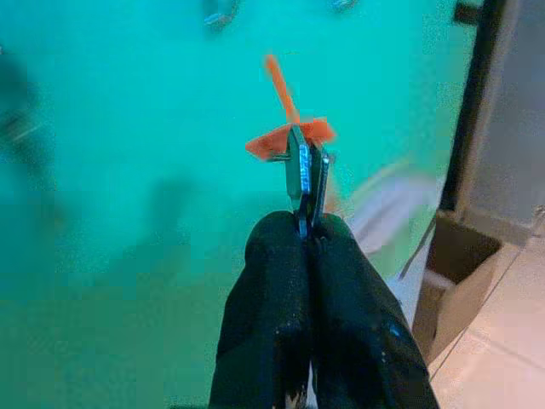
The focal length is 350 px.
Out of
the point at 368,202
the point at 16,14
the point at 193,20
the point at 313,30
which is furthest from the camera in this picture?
the point at 368,202

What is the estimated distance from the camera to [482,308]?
40.34 inches

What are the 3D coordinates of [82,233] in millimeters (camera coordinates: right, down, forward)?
(-66, 10, 118)

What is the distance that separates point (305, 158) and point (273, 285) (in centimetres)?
3.6

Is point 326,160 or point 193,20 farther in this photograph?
point 193,20

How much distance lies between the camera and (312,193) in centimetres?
8.9

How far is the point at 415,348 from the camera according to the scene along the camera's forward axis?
0.062m

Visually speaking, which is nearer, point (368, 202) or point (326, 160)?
point (326, 160)

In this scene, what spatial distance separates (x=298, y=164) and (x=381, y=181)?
19.1 cm

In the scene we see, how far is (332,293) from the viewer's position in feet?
0.213

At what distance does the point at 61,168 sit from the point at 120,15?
49mm

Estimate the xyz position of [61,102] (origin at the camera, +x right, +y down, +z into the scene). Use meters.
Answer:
(-0.061, -0.030, 0.099)

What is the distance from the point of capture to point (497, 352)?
2.991ft

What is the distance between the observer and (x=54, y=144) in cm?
10.2

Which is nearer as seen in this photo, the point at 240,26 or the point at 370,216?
the point at 240,26

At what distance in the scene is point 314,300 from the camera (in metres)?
0.069

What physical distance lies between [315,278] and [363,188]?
185mm

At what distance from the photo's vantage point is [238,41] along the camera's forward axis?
132 millimetres

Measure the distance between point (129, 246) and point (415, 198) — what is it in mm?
278

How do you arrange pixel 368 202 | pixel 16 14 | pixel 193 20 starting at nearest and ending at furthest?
1. pixel 16 14
2. pixel 193 20
3. pixel 368 202

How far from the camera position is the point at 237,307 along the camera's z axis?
0.218ft

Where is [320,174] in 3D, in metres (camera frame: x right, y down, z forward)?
(0.011, -0.008, 0.085)

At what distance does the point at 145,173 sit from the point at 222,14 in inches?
2.51
